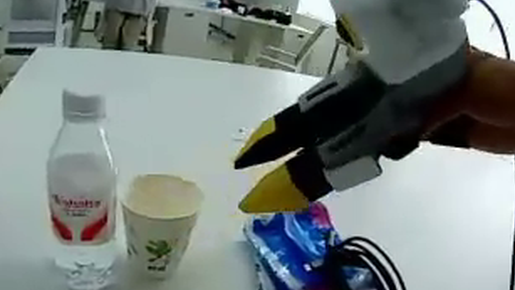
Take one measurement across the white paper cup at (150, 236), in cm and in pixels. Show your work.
Actual size ~ 9.0 cm
Edge pixels: (140, 269), (170, 177)
Size in the image = sqrt((170 - 140)**2 + (269 - 177)**2) = 97 px
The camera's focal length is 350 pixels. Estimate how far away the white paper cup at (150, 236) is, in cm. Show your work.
Distance from the camera = focal length * actual size / size in the image = 350 * 9.0 / 97 = 32.5 cm
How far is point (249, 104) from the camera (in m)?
0.817
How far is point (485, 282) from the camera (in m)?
0.418
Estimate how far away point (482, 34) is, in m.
2.207
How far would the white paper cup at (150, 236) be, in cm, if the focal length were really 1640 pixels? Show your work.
Distance from the camera = focal length * actual size / size in the image = 1640 * 9.0 / 97 = 152.2 cm
